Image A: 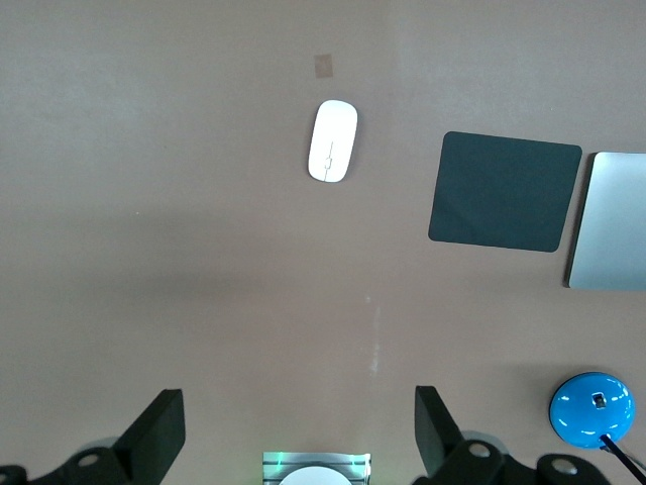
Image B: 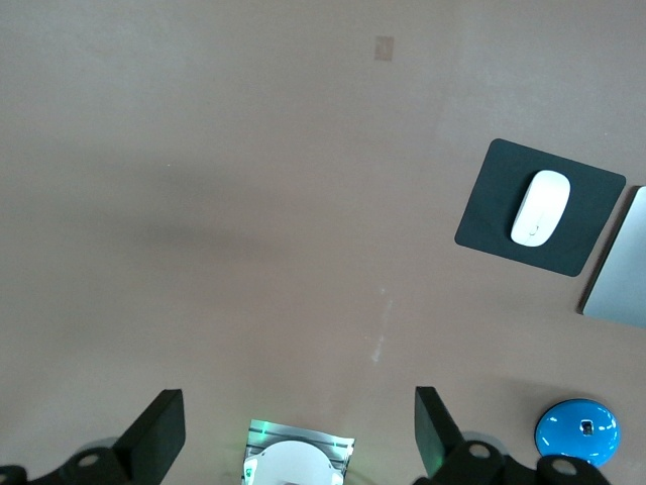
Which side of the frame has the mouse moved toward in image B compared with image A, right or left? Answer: Right
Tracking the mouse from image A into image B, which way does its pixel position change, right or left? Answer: Right
